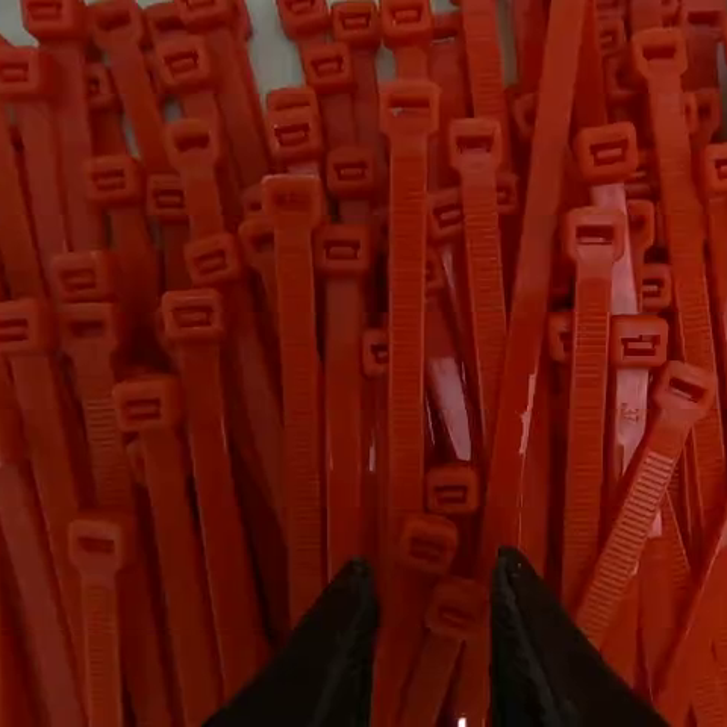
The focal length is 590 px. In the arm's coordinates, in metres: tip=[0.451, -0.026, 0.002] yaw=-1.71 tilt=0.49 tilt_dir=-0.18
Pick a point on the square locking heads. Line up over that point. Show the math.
Square locking heads: pixel (408, 106)
Spot straight below the gripper: (435, 579)
Offset right in the image ≈ -0.004 m
Offset up in the image ≈ 0.077 m
Image right, in the arm's axes = (cos(yaw), sin(yaw)) = (cos(-1.71), sin(-1.71)) = (-0.139, -0.990)
Image up, in the arm's axes = (-sin(yaw), cos(yaw)) = (0.990, -0.139)
Move = offset right × image right + offset up × image up = -0.004 × (-0.139, -0.990) + 0.077 × (0.990, -0.139) = (0.077, -0.007) m
New position = tip + move = (0.451, -0.026) + (0.077, -0.007) = (0.528, -0.033) m
Length of the move = √(0.077² + (-0.007)²) = 0.077 m
Lined up before moving (within 0.02 m)? 0.077 ≥ 0.02, so no
